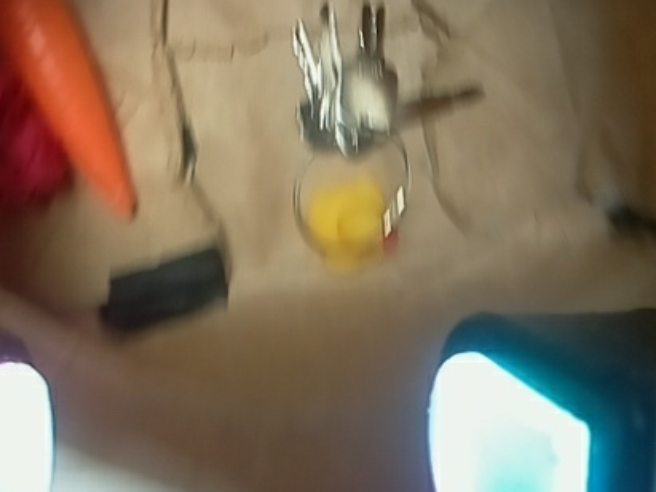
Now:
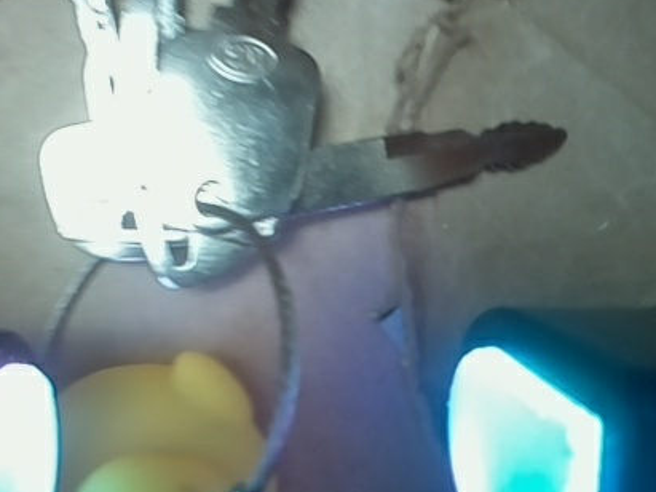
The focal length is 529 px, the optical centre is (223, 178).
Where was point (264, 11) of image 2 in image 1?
[373, 53]
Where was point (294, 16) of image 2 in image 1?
[383, 53]
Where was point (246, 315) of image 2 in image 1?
[373, 167]
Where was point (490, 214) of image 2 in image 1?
[459, 122]
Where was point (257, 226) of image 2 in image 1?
[382, 131]
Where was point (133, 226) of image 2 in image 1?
[333, 134]
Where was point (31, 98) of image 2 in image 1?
[281, 92]
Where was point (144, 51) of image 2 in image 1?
[328, 68]
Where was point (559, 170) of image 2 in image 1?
[483, 103]
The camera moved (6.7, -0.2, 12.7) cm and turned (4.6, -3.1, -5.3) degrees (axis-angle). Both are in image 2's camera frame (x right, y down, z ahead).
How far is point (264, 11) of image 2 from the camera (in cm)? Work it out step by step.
Same point in image 1: (373, 53)
Lens distortion: small
Without the rotation = (373, 53) rotated by (-4.6, 3.1, 5.3) degrees = (411, 111)
Shift in x = 411 - 264 = 147 px
Pixels from centre = 411 - 223 = 188 px
Depth = (focal length * move right - pixels from centre * move ahead) / shift = (529 * 6.7 - 188 * 12.7) / 147 = (3544.3 - 2387.6) / 147 = 1156.7 / 147 = 7.9 cm
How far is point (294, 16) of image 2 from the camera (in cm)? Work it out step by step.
Same point in image 1: (383, 53)
Lens distortion: small
Without the rotation = (383, 53) rotated by (-4.6, 3.1, 5.3) degrees = (421, 112)
Shift in x = 421 - 294 = 127 px
Pixels from centre = 421 - 223 = 198 px
Depth = (focal length * move right - pixels from centre * move ahead) / shift = (529 * 6.7 - 198 * 12.7) / 127 = (3544.3 - 2514.6) / 127 = 1029.7 / 127 = 8.1 cm
